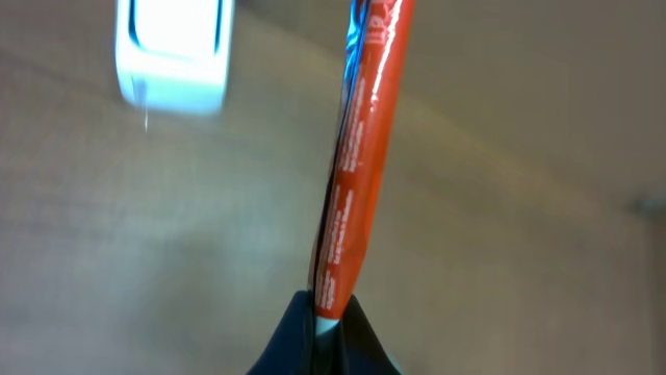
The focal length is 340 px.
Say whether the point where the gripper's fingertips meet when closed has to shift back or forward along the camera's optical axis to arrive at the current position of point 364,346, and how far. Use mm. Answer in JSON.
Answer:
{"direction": "back", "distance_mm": 32}

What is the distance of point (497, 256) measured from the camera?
447 millimetres

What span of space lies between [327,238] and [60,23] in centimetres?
38.4

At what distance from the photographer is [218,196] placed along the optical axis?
33.6cm

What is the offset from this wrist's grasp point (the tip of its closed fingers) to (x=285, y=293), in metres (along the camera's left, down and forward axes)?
(0.045, 0.074, 0.246)

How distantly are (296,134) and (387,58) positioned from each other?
31.3cm

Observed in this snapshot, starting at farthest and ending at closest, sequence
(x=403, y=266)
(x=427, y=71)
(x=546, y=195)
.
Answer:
(x=546, y=195)
(x=427, y=71)
(x=403, y=266)

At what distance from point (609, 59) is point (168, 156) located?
0.65 metres

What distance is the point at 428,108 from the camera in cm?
45.1

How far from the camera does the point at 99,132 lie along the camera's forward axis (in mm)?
309

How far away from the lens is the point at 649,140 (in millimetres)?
592

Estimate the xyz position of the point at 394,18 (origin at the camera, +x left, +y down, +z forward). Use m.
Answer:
(-0.013, -0.034, 0.069)

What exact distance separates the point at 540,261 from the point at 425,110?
0.27 meters

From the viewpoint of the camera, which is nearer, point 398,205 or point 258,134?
point 258,134

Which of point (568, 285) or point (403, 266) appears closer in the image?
point (403, 266)

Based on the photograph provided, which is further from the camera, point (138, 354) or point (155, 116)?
point (155, 116)

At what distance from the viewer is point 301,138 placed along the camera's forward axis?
37.9 centimetres

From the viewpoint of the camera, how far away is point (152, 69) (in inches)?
11.49

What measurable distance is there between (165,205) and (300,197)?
0.13 meters

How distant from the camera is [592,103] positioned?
54.6 cm

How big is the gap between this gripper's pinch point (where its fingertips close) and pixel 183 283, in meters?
0.26

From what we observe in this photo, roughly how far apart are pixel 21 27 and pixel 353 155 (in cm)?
38.9

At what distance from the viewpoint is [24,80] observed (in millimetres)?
295

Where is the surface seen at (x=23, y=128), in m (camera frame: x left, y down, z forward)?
(0.264, -0.049, 0.288)

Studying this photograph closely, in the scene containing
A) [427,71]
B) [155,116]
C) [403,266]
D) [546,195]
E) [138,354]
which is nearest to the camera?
[138,354]

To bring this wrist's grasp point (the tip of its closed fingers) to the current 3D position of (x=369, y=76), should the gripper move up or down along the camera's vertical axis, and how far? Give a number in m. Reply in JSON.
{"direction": "up", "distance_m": 0.058}

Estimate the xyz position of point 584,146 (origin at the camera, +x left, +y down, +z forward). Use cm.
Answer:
(-41.7, -6.5, 54.9)
